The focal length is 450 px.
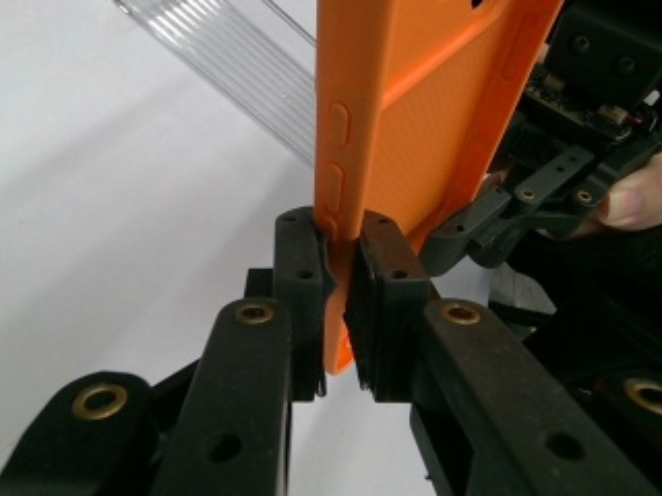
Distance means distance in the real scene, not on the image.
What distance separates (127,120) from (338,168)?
207 mm

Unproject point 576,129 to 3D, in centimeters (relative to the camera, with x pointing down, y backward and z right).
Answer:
(-5.0, -19.5, 10.3)

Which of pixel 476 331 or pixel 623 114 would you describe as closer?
pixel 476 331

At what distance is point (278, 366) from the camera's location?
6.2 centimetres

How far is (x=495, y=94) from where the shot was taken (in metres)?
0.150

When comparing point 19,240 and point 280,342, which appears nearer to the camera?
point 280,342

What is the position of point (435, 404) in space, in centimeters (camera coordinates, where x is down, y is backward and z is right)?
(2.6, -7.5, 1.7)

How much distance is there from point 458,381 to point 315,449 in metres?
0.177

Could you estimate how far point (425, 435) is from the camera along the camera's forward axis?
2.98 inches

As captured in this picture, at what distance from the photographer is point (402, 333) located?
8.1 centimetres

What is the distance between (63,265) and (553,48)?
0.234 m

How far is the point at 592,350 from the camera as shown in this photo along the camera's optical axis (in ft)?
1.317

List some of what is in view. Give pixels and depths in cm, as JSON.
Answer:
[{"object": "case", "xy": [404, 125], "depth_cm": 11.0}]

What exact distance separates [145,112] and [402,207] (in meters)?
0.182

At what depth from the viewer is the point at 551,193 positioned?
0.171 meters

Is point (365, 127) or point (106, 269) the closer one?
point (365, 127)

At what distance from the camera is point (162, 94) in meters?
0.272

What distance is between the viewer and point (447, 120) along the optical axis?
0.444 ft
